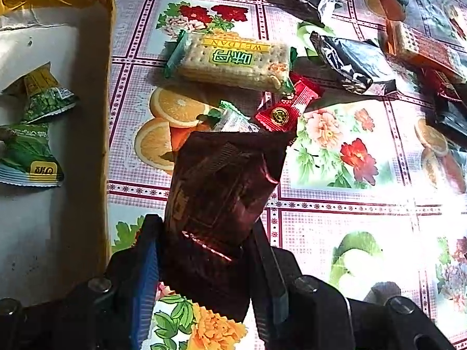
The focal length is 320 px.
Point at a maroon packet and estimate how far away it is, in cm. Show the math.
Pixel: (225, 175)
Endpoints: (167, 202), (253, 225)
Span in pixels = √((253 - 167)² + (225 - 202)²) = 89 px
Actual span ≈ 2.9 cm
Distance from the camera = focal length · actual span / span in pixels = 320 · 2.9 / 89 = 10.4 cm
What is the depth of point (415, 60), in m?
0.313
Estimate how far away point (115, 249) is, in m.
0.188
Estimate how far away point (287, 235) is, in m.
0.202
